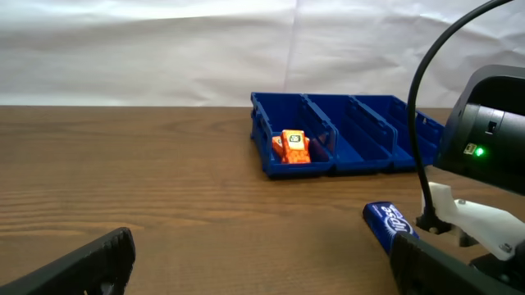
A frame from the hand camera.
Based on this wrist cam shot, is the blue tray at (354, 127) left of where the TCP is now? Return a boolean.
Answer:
False
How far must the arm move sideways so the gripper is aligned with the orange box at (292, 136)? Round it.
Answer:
4 cm to the right.
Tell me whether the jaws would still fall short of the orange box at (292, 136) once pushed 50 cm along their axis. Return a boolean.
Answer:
False
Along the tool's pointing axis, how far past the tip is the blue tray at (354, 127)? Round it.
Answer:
40 cm.
